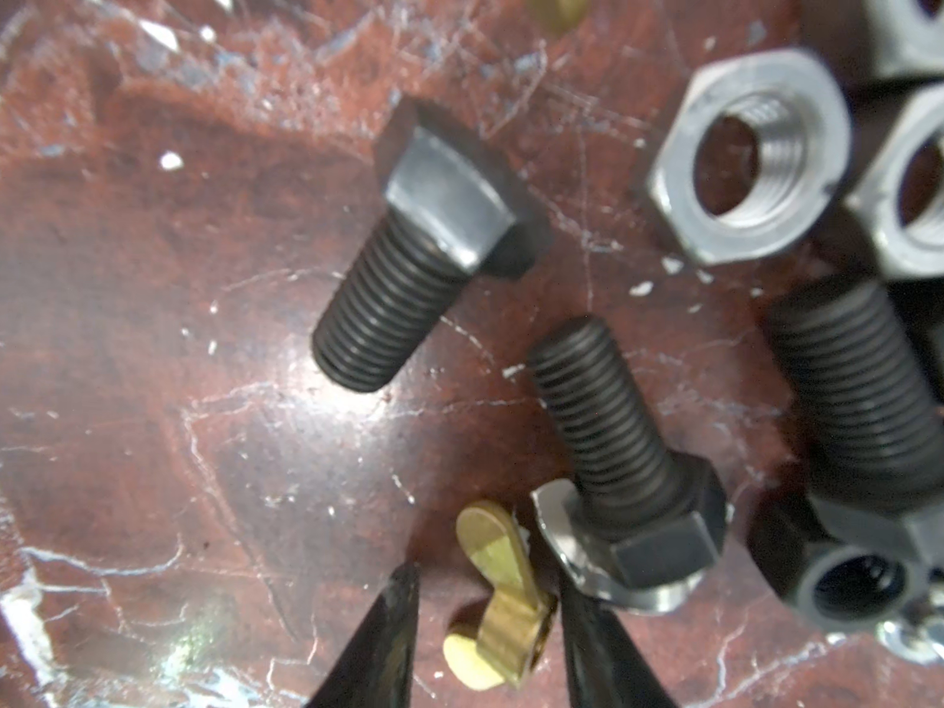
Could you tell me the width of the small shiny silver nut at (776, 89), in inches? 1.0
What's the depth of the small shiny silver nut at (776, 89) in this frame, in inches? 2.1
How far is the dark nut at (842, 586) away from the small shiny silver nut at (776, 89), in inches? 3.4
